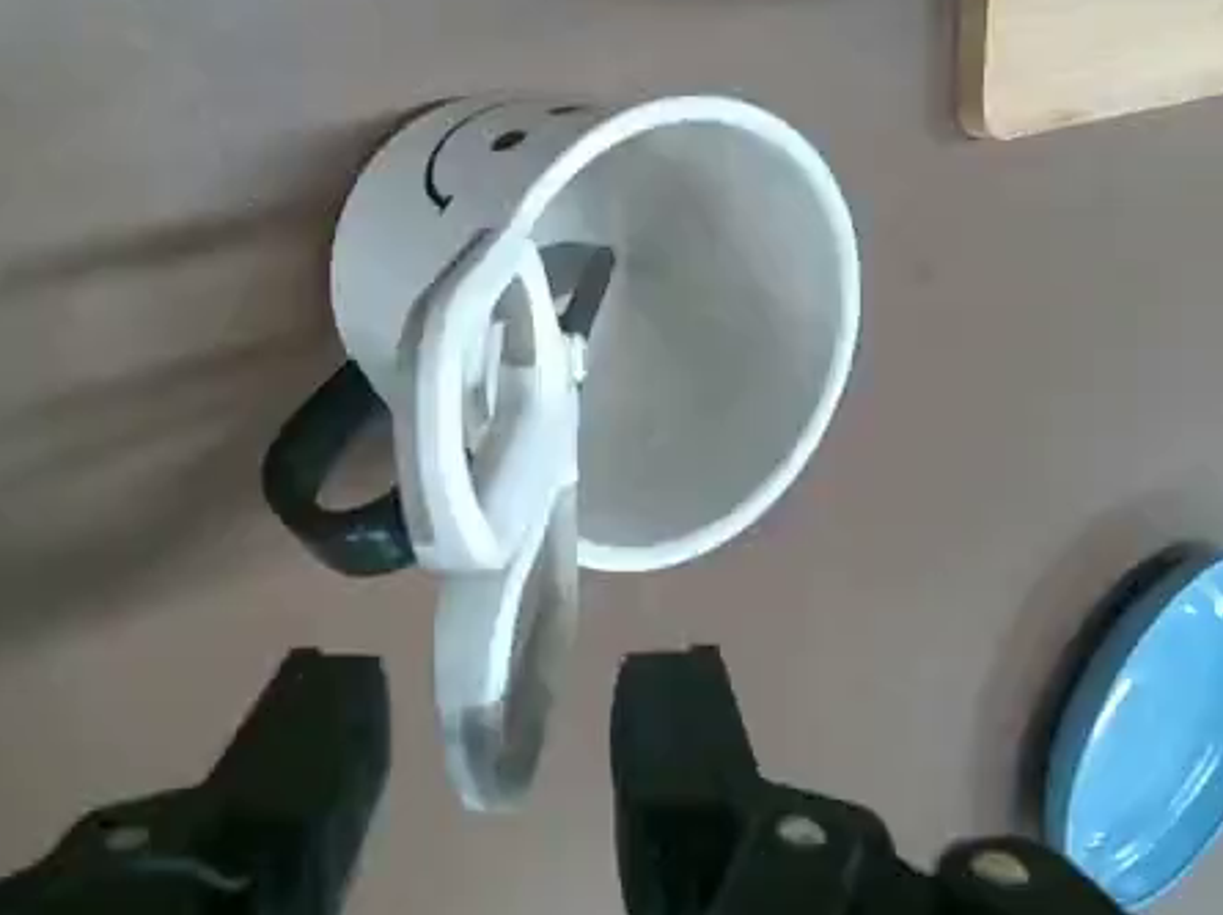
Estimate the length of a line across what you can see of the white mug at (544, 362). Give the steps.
Real size ≈ 11.9 cm
Opposite edges: (361, 575), (763, 109)
Size in pixels = √((763 − 361)² + (575 − 109)²) = 615 px
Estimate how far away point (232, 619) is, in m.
0.265
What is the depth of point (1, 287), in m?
0.219
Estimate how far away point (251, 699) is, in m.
0.273
